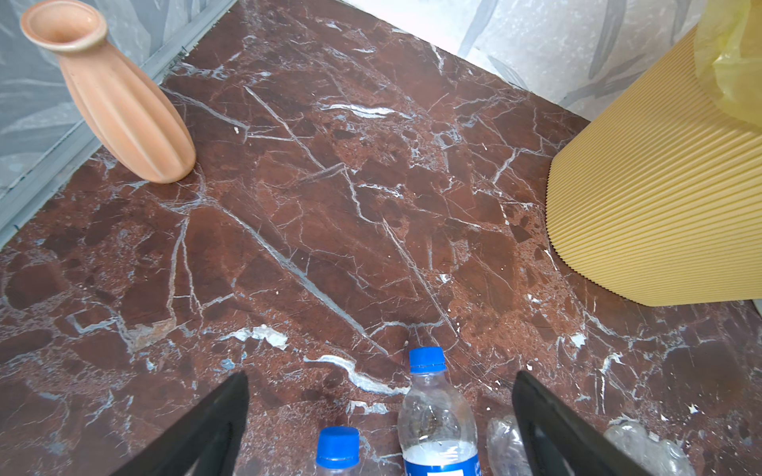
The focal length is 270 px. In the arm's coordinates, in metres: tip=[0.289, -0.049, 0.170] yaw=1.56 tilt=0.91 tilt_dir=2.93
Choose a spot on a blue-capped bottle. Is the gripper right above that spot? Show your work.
Blue-capped bottle: at (435, 422)
Where the gripper would land: (331, 376)
Offset right in the image ~ 0.072 m
Offset up in the image ~ -0.028 m
Image right, in the arm's axes = (cos(yaw), sin(yaw)) = (cos(1.56), sin(1.56)) = (0.011, 1.000)
Image up, in the arm's axes = (-sin(yaw), cos(yaw)) = (-1.000, 0.011)
Move = offset right * image right + offset up * image up = 0.072 * (0.011, 1.000) + (-0.028) * (-1.000, 0.011) = (0.029, 0.072) m
Target = tip + move = (0.289, -0.049) + (0.029, 0.072) = (0.318, 0.023) m
Distance to move = sqrt(0.029**2 + 0.072**2) = 0.078 m
Lined up (within 0.02 m)? 0.078 >= 0.02, so no
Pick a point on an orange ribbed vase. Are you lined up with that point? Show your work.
Orange ribbed vase: at (655, 182)
Where the gripper would land: (331, 376)
Offset right in the image ~ 0.262 m
Offset up in the image ~ 0.143 m
Image right, in the arm's axes = (cos(yaw), sin(yaw)) = (cos(1.56), sin(1.56)) = (0.011, 1.000)
Image up, in the arm's axes = (-sin(yaw), cos(yaw)) = (-1.000, 0.011)
Move = offset right * image right + offset up * image up = 0.262 * (0.011, 1.000) + 0.143 * (-1.000, 0.011) = (-0.140, 0.264) m
Target = tip + move = (0.289, -0.049) + (-0.140, 0.264) = (0.149, 0.215) m
Distance to move = sqrt((-0.140)**2 + 0.264**2) = 0.299 m
Lined up (within 0.02 m)? 0.299 >= 0.02, so no
